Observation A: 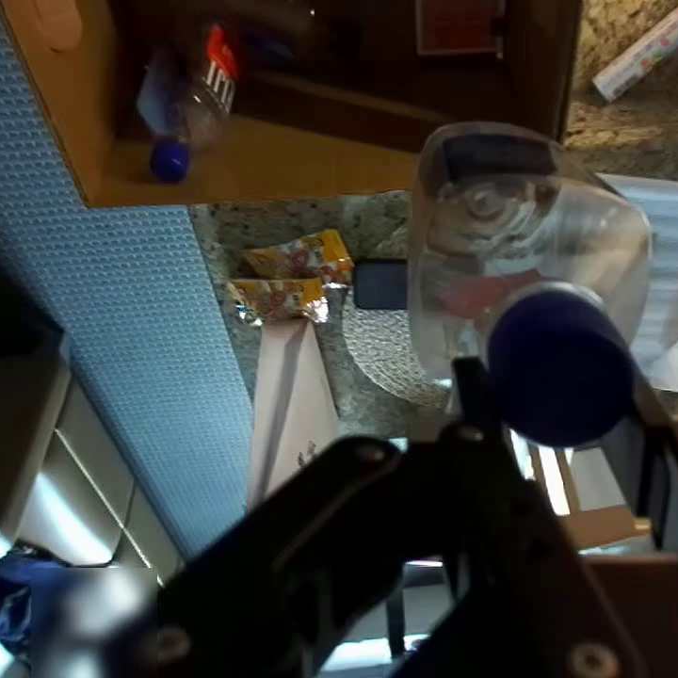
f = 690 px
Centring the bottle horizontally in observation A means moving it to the left.
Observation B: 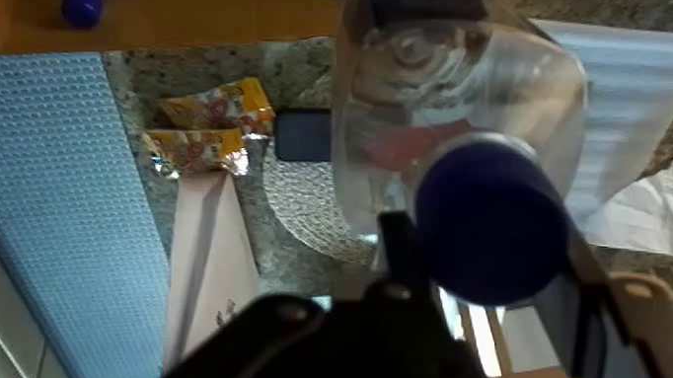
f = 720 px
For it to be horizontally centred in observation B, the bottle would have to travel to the left.
